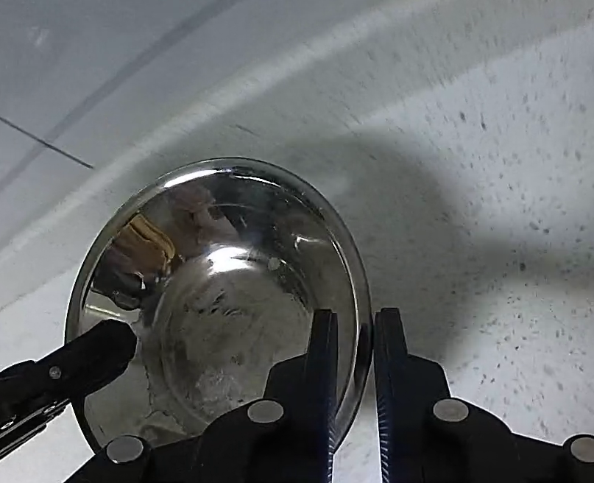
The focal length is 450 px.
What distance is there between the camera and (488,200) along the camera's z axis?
0.168 meters

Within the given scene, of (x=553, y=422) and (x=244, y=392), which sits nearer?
(x=553, y=422)

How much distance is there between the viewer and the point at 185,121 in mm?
216

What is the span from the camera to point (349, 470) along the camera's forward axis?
168mm

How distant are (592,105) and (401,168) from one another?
9.0 cm

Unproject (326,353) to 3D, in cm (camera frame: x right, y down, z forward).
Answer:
(0.7, 2.8, 10.9)

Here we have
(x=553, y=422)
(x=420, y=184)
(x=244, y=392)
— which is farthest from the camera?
(x=420, y=184)

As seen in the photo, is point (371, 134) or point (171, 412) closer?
point (171, 412)

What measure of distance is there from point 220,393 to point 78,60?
0.515 ft

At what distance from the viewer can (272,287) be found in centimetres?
17.3

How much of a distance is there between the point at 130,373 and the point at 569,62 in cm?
22.8

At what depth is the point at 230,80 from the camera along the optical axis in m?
0.201

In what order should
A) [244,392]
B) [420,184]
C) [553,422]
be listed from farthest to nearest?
1. [420,184]
2. [244,392]
3. [553,422]

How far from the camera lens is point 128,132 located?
0.745ft

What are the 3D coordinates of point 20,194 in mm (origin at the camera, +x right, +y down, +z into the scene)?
(-188, -28, 263)

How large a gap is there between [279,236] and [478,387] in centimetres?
9.3

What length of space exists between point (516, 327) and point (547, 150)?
7.2 centimetres

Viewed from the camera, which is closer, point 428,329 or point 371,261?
point 428,329

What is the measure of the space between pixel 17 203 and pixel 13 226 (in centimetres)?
3.4

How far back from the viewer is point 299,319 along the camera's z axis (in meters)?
0.163

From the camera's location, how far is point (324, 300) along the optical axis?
155mm

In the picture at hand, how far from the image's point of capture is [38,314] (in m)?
0.335

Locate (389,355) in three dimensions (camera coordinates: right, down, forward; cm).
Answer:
(2.1, 2.7, 10.3)
